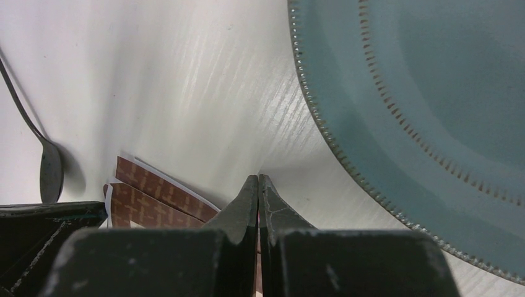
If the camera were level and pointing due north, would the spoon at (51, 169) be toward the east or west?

west

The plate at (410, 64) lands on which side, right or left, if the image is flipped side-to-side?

left

